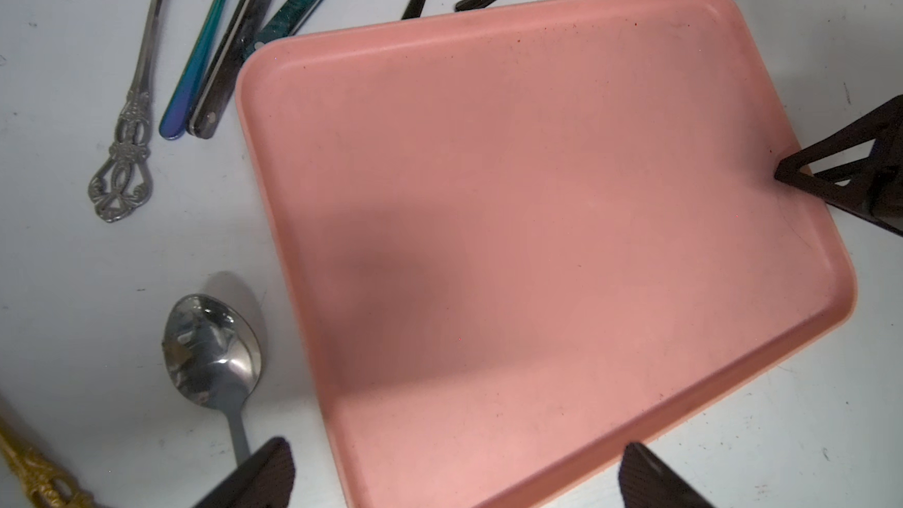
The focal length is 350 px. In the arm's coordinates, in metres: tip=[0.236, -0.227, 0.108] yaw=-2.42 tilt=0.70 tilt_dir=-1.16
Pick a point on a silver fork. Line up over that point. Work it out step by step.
Silver fork: pixel (122, 192)
Spot straight below the gripper: (416, 394)
Error right in the image ~ -0.149 m
Error up in the image ~ 0.096 m
Image right, in the arm's axes = (cos(yaw), sin(yaw)) = (cos(-2.42), sin(-2.42)) = (-0.751, -0.661)
Image up, in the arm's axes = (-sin(yaw), cos(yaw)) = (0.661, -0.751)
Move = error right * image right + error up * image up = -0.149 * (-0.751, -0.661) + 0.096 * (0.661, -0.751) = (0.175, 0.026) m
New position = tip + move = (0.236, -0.227) + (0.175, 0.026) = (0.411, -0.201) m
Length of the move = sqrt(0.175**2 + 0.026**2) = 0.177 m
Lined up before moving (within 0.02 m)? 0.177 >= 0.02, so no
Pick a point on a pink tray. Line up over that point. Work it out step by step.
Pink tray: pixel (553, 257)
Spot straight below the gripper: (416, 394)
Error right in the image ~ 0.084 m
Error up in the image ~ 0.074 m
Image right, in the arm's axes = (cos(yaw), sin(yaw)) = (cos(-2.42), sin(-2.42)) = (-0.751, -0.661)
Image up, in the arm's axes = (-sin(yaw), cos(yaw)) = (0.661, -0.751)
Move = error right * image right + error up * image up = 0.084 * (-0.751, -0.661) + 0.074 * (0.661, -0.751) = (-0.014, -0.111) m
New position = tip + move = (0.236, -0.227) + (-0.014, -0.111) = (0.222, -0.338) m
Length of the move = sqrt((-0.014)**2 + (-0.111)**2) = 0.112 m
Lined up before moving (within 0.02 m)? 0.112 >= 0.02, so no
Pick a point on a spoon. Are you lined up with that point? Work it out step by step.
Spoon: pixel (212, 351)
Spot straight below the gripper: (416, 394)
Error right in the image ~ -0.096 m
Error up in the image ~ 0.024 m
Image right, in the arm's axes = (cos(yaw), sin(yaw)) = (cos(-2.42), sin(-2.42)) = (-0.751, -0.661)
Image up, in the arm's axes = (-sin(yaw), cos(yaw)) = (0.661, -0.751)
Move = error right * image right + error up * image up = -0.096 * (-0.751, -0.661) + 0.024 * (0.661, -0.751) = (0.088, 0.045) m
New position = tip + move = (0.236, -0.227) + (0.088, 0.045) = (0.324, -0.182) m
Length of the move = sqrt(0.088**2 + 0.045**2) = 0.099 m
Lined up (within 0.02 m)? 0.099 >= 0.02, so no
